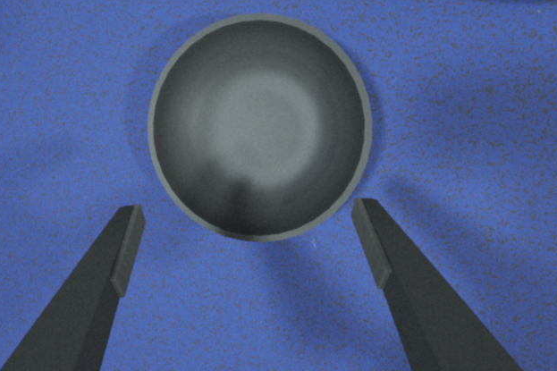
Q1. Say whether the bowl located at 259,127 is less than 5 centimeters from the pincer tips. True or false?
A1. False.

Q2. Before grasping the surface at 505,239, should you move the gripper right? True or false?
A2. True.

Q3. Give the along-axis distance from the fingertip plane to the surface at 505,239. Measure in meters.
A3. 0.017

